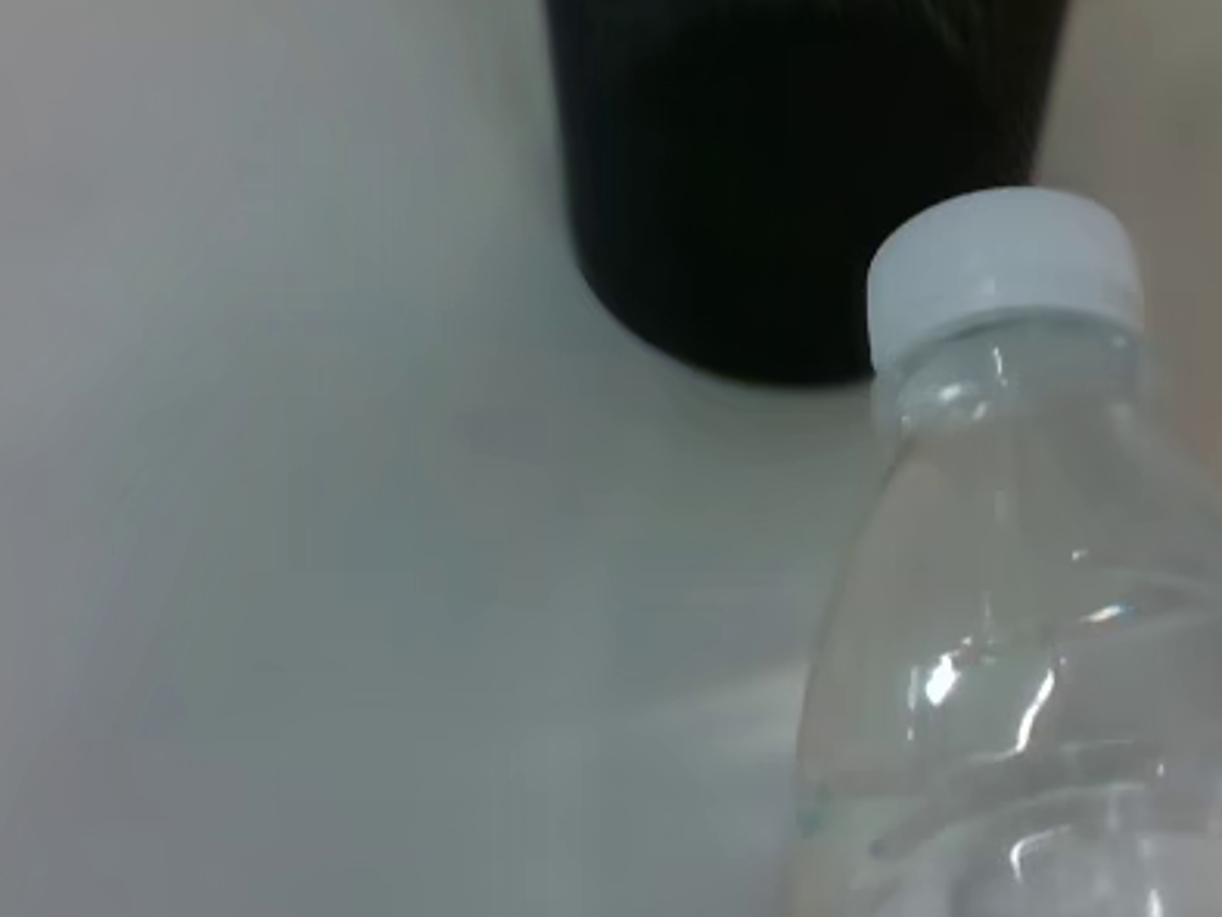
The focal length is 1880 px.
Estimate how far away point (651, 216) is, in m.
0.287
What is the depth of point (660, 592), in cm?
28.9
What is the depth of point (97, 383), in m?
0.312
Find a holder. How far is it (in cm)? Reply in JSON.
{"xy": [803, 26], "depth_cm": 24.1}
